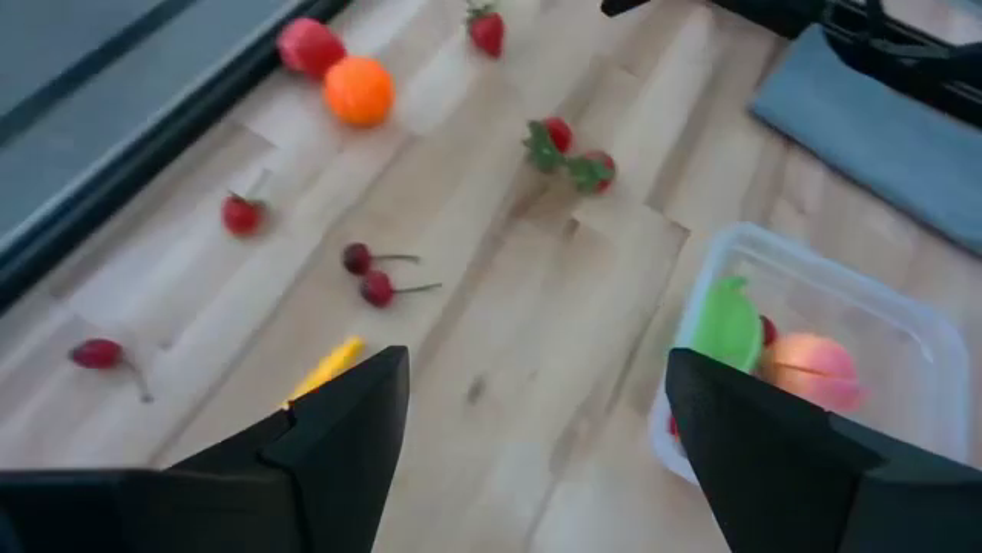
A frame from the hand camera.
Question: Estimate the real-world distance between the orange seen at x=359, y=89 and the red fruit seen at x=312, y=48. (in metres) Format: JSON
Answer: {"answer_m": 0.054}

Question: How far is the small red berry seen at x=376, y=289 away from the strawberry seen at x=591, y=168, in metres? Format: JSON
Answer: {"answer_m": 0.183}

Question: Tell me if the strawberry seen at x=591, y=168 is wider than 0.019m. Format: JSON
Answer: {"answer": true}

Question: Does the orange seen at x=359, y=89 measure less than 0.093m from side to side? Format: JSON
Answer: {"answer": true}

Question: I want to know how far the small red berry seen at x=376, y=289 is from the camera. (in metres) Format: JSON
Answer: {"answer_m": 0.325}

